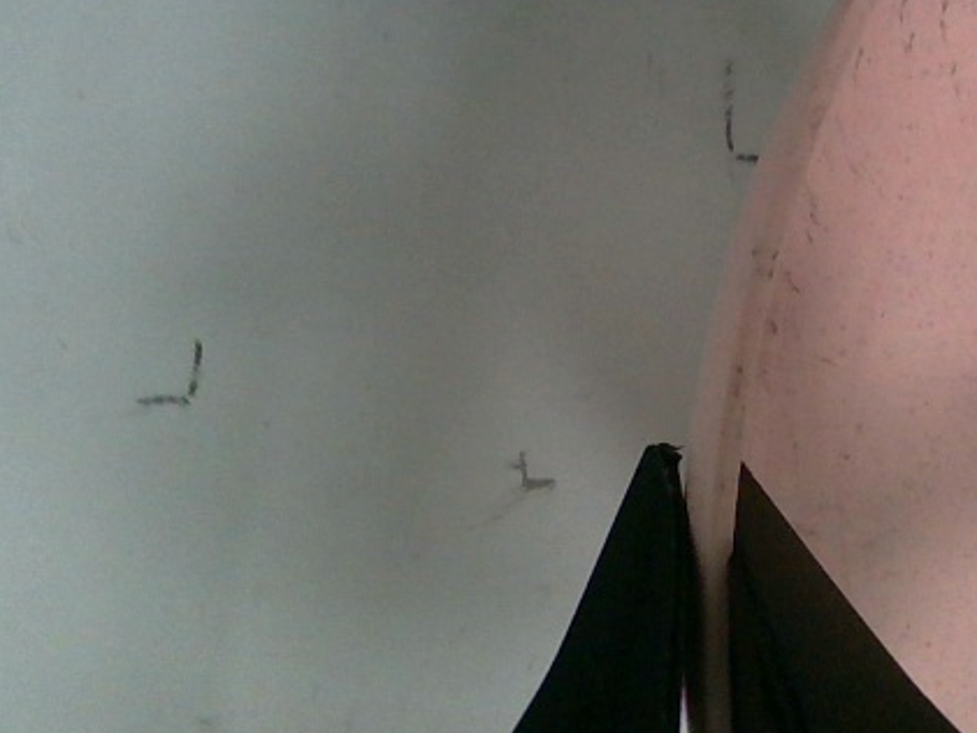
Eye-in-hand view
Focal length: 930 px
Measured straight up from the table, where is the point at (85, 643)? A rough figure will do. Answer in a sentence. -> Its height is 0 centimeters.
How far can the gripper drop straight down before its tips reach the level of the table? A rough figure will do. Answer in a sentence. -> The drop is 13 centimeters.
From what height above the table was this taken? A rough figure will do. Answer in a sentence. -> The camera is at 23 centimeters.
